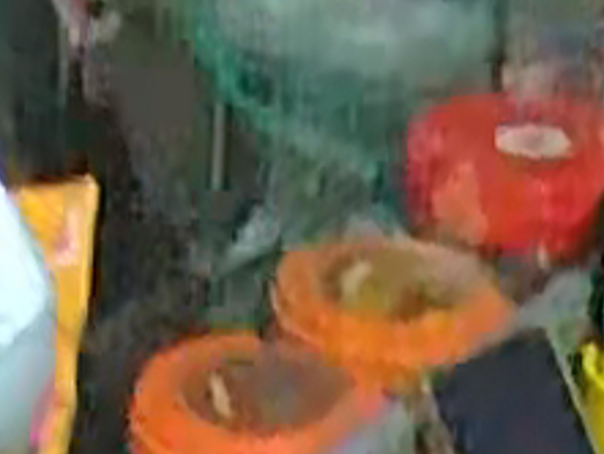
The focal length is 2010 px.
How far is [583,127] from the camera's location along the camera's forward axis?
3.412 ft

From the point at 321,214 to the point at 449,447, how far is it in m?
0.536

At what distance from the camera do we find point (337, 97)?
1272 millimetres

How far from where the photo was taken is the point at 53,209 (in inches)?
23.64

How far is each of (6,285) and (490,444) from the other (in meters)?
0.416

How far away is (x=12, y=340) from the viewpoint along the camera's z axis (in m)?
0.465

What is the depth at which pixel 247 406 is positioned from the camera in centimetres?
81.8

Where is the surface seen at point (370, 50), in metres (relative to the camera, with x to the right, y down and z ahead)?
(0.041, -0.108, 1.254)

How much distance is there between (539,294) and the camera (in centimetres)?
95.6

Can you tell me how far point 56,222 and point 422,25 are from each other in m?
0.682

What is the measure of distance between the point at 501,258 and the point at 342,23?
0.936 ft

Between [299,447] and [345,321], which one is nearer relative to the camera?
[299,447]

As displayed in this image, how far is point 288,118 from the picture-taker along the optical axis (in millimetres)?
1253

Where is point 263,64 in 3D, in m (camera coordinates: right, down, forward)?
(-0.023, -0.095, 1.189)

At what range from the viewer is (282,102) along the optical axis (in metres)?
1.228

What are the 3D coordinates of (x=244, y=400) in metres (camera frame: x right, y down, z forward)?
(-0.023, 0.071, 0.820)

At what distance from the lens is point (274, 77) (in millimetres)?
1213

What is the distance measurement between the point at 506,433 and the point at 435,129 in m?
0.202

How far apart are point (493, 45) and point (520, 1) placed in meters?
0.091
